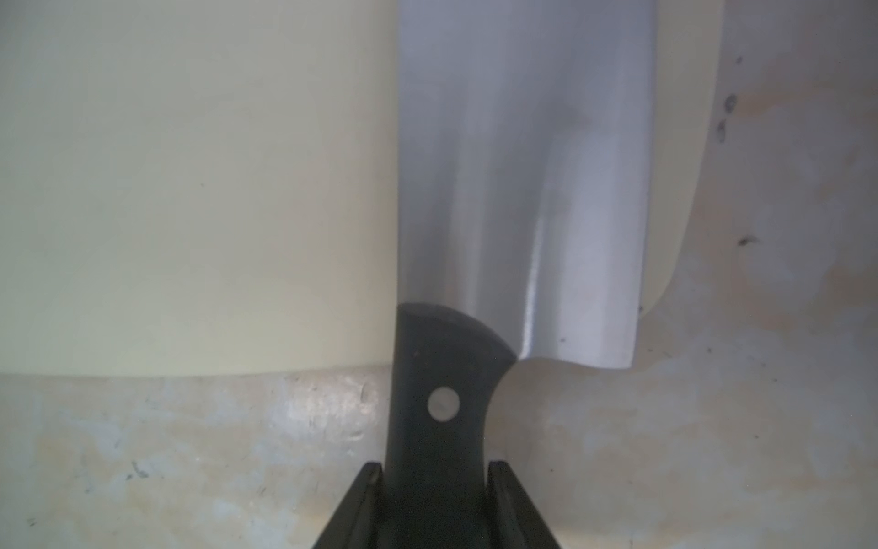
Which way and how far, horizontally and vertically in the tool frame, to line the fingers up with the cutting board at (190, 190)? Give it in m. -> It's 0.075 metres to the left and 0.069 metres up in the gripper's frame.
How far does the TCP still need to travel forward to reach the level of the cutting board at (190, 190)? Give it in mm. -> About 33 millimetres.
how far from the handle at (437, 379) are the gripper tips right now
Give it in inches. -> About 1.3 inches from the handle at (437, 379).
